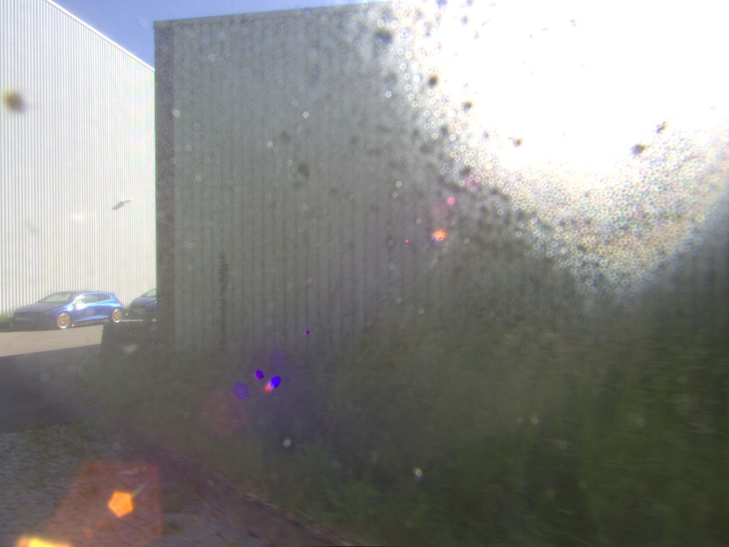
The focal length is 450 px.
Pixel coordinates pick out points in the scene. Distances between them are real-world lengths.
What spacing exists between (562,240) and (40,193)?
23.0 m

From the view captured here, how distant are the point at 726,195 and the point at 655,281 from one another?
4.10 ft

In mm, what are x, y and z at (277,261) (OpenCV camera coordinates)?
(-1357, -176, 6948)

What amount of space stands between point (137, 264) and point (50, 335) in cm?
1300

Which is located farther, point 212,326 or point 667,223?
point 212,326

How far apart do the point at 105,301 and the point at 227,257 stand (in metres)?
13.9

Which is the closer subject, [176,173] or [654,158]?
[654,158]

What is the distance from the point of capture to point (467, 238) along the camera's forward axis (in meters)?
6.28

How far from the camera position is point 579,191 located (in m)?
5.96

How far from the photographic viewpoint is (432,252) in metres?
6.39

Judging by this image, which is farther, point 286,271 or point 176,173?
point 176,173

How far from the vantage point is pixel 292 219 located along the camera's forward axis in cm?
691

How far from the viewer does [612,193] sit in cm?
584

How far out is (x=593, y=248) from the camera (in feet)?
19.4

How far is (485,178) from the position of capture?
6.24 m

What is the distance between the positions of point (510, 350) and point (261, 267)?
4301 millimetres

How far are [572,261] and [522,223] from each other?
2.62 feet

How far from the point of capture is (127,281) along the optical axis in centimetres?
2547

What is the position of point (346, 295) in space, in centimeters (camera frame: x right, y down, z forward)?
(-27, 32, 670)

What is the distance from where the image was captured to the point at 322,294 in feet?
22.3

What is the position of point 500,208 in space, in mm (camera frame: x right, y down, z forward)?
(1857, -844, 6179)
